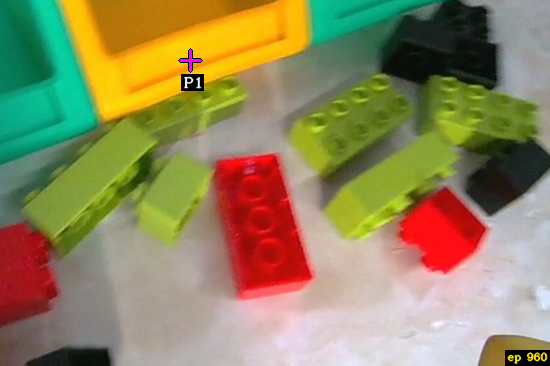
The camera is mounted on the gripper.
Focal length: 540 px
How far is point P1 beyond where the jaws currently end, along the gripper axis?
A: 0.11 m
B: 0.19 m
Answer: B
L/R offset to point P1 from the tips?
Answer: left 0.01 m
